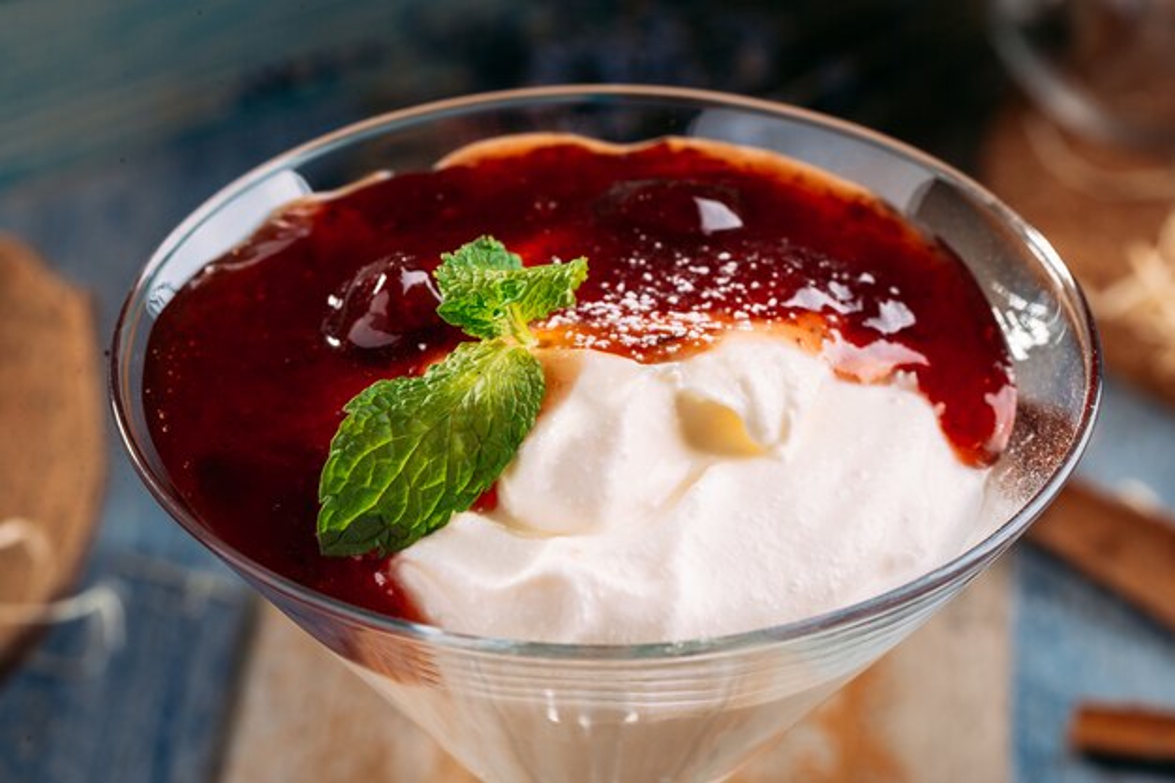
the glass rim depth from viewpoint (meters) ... 0.244
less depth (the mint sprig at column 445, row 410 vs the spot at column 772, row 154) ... mint sprig at column 445, row 410
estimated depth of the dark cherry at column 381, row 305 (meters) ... 0.278
